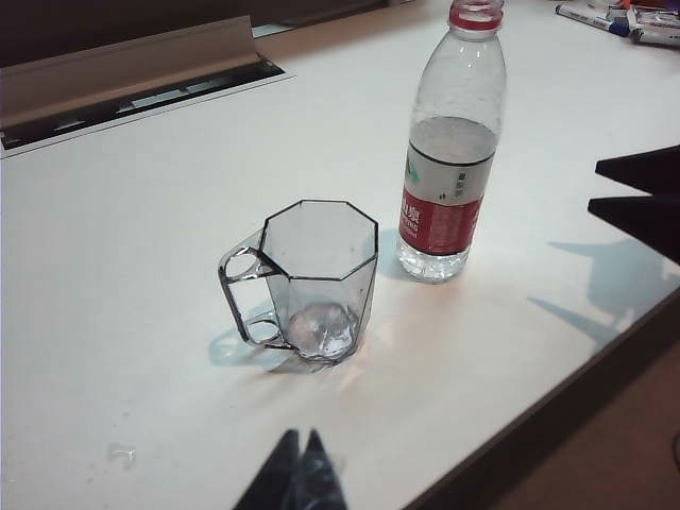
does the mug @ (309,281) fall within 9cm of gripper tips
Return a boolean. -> False
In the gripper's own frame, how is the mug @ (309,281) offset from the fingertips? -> 1.7cm left, 7.6cm down, 18.5cm forward
